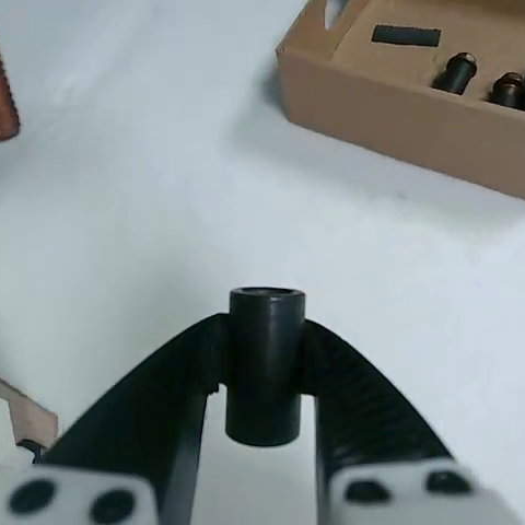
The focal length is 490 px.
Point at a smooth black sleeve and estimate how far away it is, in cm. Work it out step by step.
Location: (265, 377)
Opposite edges: (231, 366), (296, 368)
Size in the image = √((296 − 231)² + (368 − 366)²) = 65 px
Physical size ≈ 1.7 cm
Depth = focal length × physical size ÷ size in the image = 490 × 1.7 ÷ 65 = 12.8 cm
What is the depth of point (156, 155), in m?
0.367
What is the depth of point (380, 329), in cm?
28.7
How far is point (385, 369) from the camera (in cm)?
27.6
